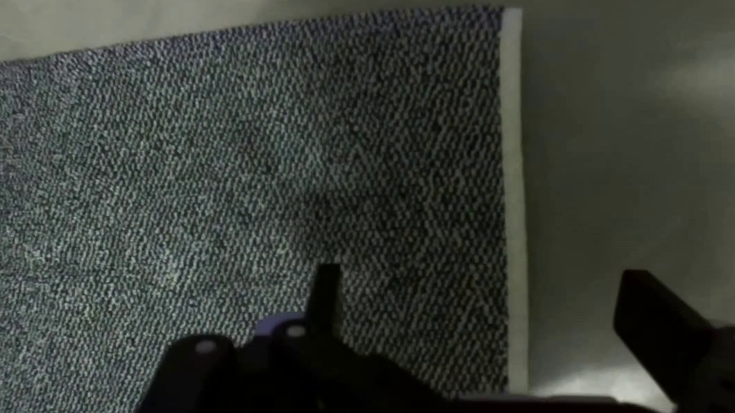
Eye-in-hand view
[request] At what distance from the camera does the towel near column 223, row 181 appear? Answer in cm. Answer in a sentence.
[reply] The distance between the lens and the towel near column 223, row 181 is 22.7 cm.
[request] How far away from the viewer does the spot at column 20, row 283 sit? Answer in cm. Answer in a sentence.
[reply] By my estimate, the spot at column 20, row 283 is 26.7 cm from the camera.
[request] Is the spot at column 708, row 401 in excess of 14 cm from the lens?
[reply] No
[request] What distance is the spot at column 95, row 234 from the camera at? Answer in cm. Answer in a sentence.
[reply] The depth of the spot at column 95, row 234 is 24.8 cm.
